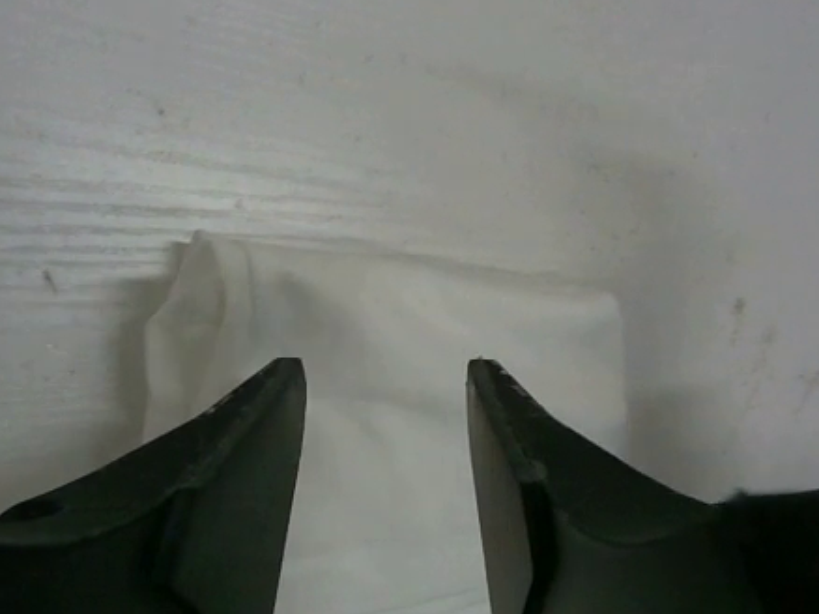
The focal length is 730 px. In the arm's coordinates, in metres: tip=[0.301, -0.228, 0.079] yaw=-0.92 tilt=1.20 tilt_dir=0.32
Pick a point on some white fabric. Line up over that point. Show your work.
White fabric: at (384, 547)
Spot straight below the gripper: (253, 391)
Offset right in the picture ≈ 0.044 m
Offset up in the picture ≈ -0.043 m
Picture right, in the arm's axes = (cos(yaw), sin(yaw)) = (cos(-0.92), sin(-0.92)) = (0.606, -0.796)
Picture up, in the arm's axes = (-sin(yaw), cos(yaw)) = (0.796, 0.606)
Move = offset right × picture right + offset up × picture up = 0.044 × (0.606, -0.796) + (-0.043) × (0.796, 0.606) = (-0.008, -0.061) m
Target = tip + move = (0.301, -0.228) + (-0.008, -0.061) = (0.293, -0.289) m
Distance to move = √((-0.008)² + (-0.061)²) = 0.062 m
Lined up to begin with (within 0.02 m)? 0.062 ≥ 0.02, so no
